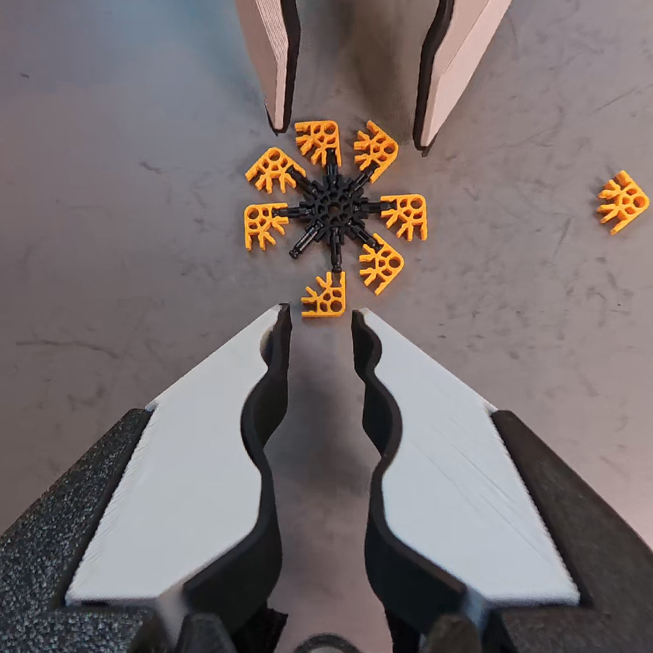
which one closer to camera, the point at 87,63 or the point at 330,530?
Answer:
The point at 330,530
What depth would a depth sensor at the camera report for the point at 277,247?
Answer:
16.6 cm
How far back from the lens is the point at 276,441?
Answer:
15.7 cm
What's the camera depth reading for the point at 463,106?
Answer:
16.9 cm
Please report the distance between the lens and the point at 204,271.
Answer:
16.6 cm
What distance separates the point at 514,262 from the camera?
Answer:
16.1 cm
